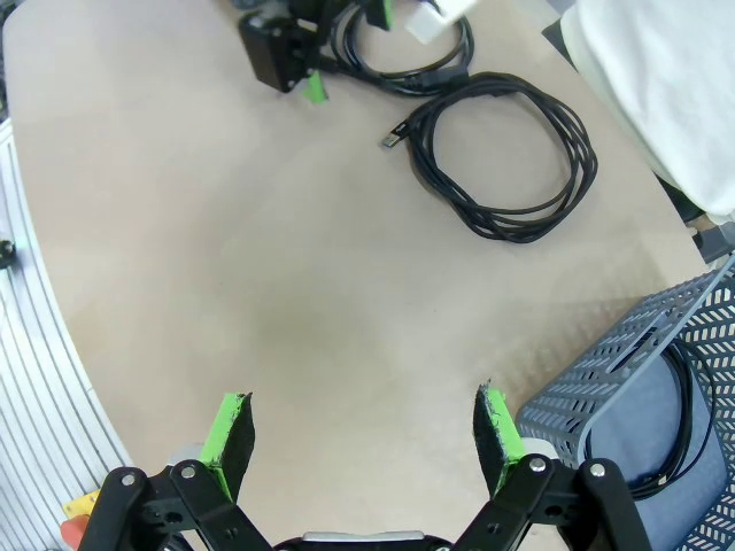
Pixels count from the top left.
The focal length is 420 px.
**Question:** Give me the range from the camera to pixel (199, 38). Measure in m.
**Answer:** Approximately 0.374 metres.

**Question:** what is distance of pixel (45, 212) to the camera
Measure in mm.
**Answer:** I'd estimate 335 millimetres.

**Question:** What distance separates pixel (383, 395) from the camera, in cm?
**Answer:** Roughly 32.4 centimetres from the viewpoint.

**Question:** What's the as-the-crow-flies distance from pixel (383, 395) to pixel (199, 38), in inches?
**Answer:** My estimate is 16.3 inches.

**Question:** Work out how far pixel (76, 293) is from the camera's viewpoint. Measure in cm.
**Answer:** The camera is 32.4 centimetres from pixel (76, 293).

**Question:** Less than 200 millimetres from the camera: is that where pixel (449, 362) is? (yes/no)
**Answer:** No

